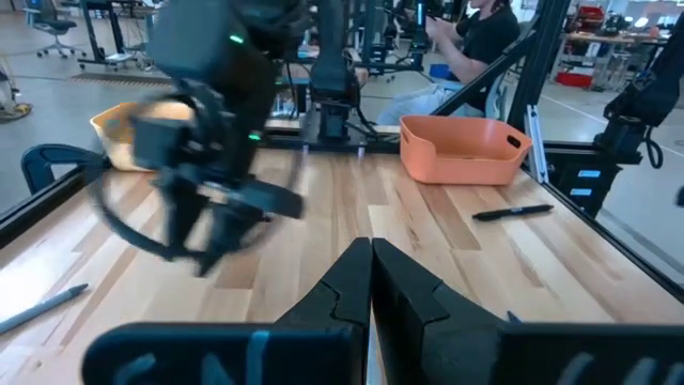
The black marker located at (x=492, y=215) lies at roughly 48.8 centimetres from the camera.
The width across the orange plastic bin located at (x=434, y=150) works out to 20.0 centimetres.
